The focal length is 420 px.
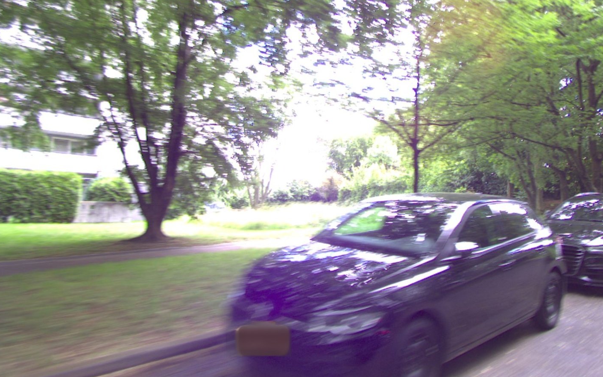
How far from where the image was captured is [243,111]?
12.8m

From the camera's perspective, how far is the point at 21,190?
20.6 m

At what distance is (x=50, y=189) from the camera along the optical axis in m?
21.4

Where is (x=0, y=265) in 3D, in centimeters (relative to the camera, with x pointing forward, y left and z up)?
(906, 637, -157)

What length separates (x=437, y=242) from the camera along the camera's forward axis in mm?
5360

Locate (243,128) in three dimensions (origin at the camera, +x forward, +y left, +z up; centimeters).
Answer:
(1409, 194, 192)

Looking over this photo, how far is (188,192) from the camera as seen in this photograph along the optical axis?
14290 mm

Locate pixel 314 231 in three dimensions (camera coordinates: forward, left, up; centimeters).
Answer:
(448, -14, -44)

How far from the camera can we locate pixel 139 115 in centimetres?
1289

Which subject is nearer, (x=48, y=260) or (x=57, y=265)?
(x=57, y=265)

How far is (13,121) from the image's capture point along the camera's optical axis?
14899 mm

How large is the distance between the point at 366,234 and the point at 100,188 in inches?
1013

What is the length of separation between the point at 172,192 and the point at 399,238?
10.2 m

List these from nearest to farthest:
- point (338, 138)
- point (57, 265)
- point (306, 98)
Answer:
point (57, 265) → point (306, 98) → point (338, 138)

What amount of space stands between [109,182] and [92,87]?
1217 centimetres

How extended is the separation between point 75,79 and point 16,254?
529cm

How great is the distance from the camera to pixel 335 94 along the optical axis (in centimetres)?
1200

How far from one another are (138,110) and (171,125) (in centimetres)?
104

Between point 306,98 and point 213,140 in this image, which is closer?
point 306,98

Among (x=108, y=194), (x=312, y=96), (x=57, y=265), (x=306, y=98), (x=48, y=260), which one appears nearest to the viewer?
(x=57, y=265)

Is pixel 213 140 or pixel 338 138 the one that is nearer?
pixel 213 140

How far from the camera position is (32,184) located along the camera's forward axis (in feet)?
68.4

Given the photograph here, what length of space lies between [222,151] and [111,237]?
451cm
